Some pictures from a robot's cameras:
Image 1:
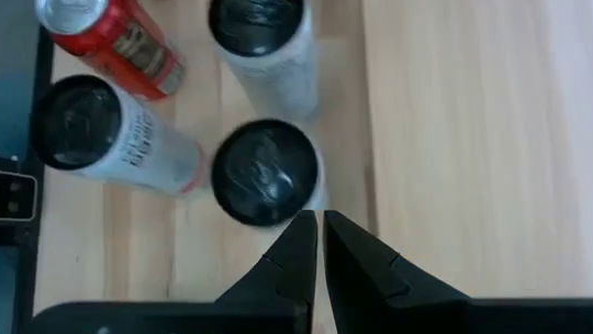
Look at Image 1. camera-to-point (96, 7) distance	240 millimeters
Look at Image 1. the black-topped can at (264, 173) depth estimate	174 millimeters
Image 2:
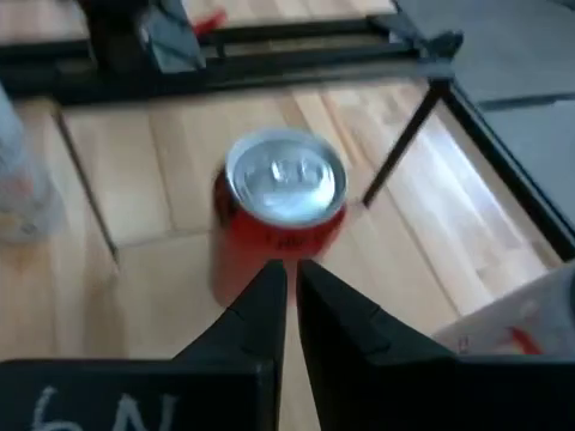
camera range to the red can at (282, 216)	157 millimeters
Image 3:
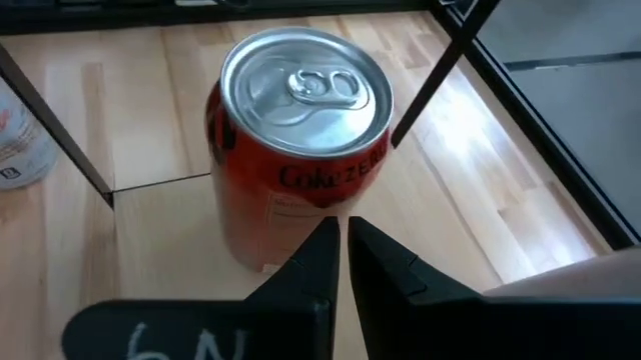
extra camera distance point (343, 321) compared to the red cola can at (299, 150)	89 millimeters
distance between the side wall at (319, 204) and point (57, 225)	211 millimeters
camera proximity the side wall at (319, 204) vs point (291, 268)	Point (291, 268)
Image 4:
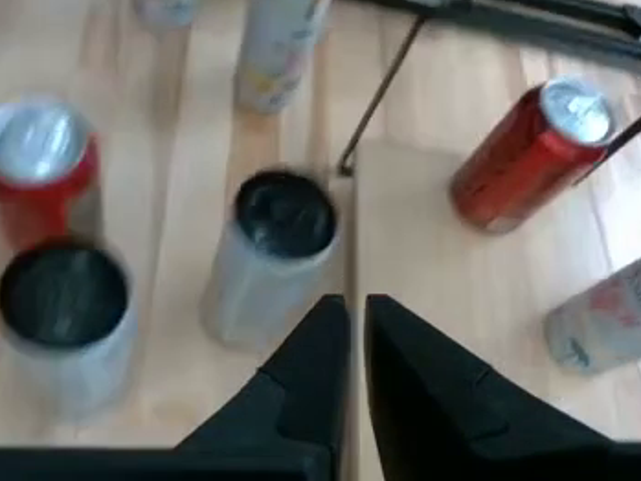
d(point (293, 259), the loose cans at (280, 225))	19 millimeters
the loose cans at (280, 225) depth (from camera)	299 millimeters
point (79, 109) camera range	471 millimeters
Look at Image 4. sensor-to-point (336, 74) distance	564 millimeters
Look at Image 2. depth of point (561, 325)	127 millimeters
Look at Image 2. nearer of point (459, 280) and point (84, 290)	Point (84, 290)
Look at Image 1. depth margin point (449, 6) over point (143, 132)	90 millimeters
